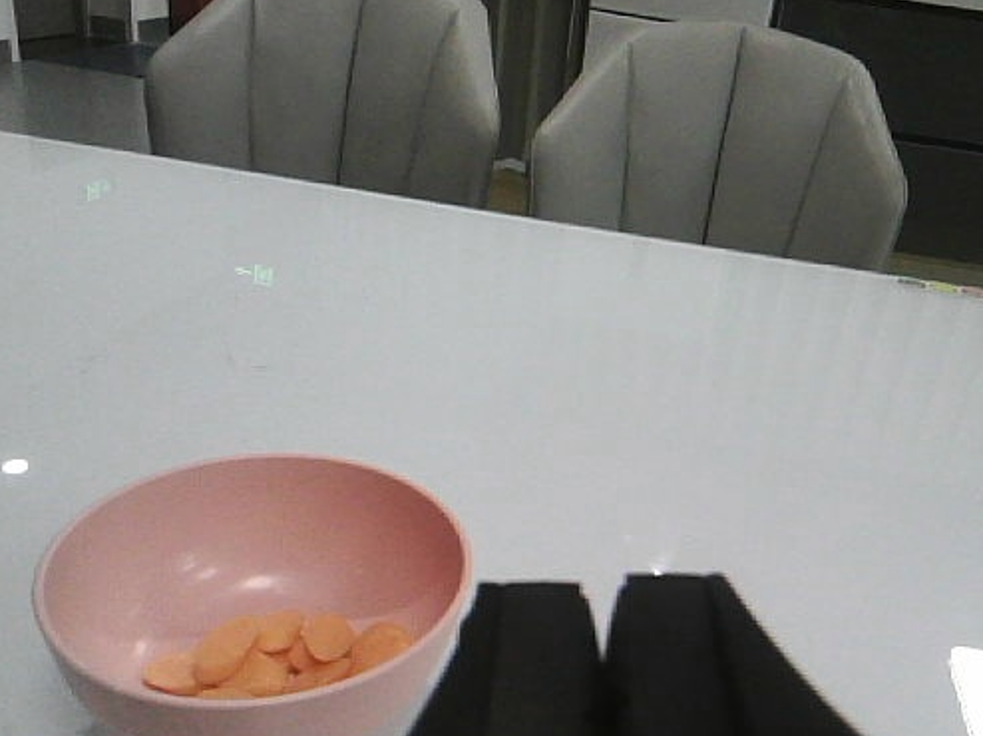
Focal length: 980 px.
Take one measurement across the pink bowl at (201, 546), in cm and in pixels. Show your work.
Physical span ≈ 12.9 cm
Opposite edges: (64, 674), (464, 541)
Span in pixels = √((464 − 64)² + (674 − 541)²) = 422 px
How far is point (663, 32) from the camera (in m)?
1.28
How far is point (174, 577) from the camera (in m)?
0.36
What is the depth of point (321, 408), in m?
0.54
